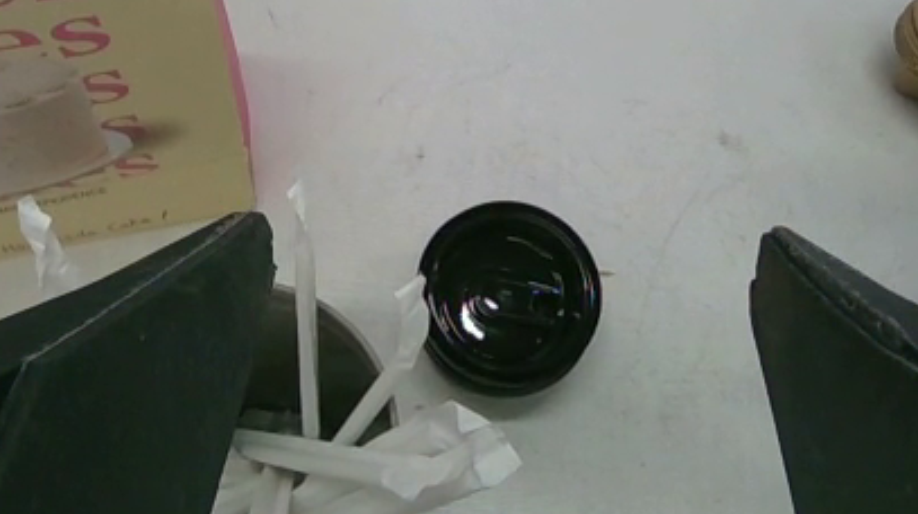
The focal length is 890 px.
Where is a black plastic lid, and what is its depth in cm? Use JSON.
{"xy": [510, 276], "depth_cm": 43.1}
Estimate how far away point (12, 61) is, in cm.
31.3
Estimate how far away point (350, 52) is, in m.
0.54
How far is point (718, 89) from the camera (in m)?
0.57
